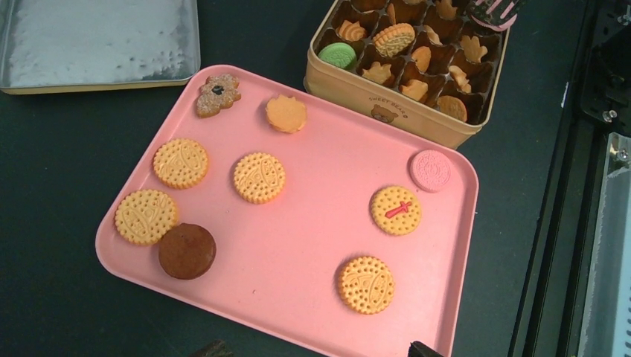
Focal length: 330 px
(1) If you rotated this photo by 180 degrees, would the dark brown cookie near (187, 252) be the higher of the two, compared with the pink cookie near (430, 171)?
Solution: Yes.
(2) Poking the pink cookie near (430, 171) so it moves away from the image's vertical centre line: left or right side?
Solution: Left.
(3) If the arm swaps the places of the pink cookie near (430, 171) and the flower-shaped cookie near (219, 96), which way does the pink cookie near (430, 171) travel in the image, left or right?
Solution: Left.
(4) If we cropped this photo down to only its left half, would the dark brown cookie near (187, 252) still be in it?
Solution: Yes.
